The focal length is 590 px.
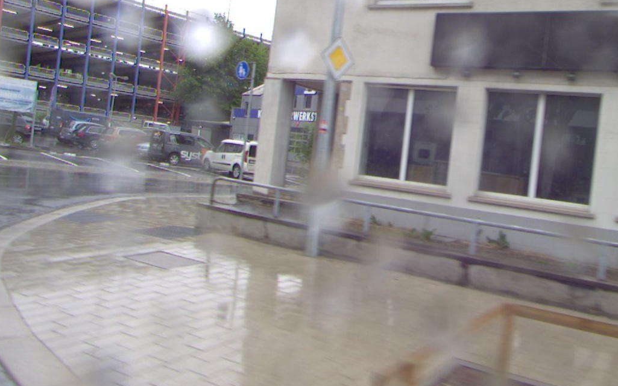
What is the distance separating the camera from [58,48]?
62.0m

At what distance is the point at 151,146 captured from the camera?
33889 mm

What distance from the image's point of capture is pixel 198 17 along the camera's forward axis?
2823 inches

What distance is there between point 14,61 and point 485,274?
244 feet

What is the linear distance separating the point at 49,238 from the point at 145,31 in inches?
2482

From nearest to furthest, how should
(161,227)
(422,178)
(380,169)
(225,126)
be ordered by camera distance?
1. (161,227)
2. (422,178)
3. (380,169)
4. (225,126)

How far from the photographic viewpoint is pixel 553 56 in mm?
9902

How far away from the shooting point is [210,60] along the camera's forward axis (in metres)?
66.4

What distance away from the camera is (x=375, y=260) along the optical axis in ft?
24.8

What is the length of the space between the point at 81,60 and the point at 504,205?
6195 cm

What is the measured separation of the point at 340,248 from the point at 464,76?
16.2ft

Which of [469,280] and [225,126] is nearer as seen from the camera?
[469,280]

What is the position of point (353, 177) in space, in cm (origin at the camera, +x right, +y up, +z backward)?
(95, 33, -1260)

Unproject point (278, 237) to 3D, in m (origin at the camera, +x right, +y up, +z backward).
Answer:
(-0.40, -0.59, -8.49)

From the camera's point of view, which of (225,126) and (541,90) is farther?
(225,126)

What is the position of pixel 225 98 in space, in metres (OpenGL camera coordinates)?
(-9.34, 10.44, -70.09)

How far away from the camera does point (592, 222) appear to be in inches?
381

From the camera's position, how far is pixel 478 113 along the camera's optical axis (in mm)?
10932

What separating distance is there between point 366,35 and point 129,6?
59333mm

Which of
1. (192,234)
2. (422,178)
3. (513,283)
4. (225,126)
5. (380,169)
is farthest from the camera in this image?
(225,126)

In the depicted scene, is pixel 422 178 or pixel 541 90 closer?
pixel 541 90

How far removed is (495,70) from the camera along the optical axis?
1071cm

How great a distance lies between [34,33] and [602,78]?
238ft
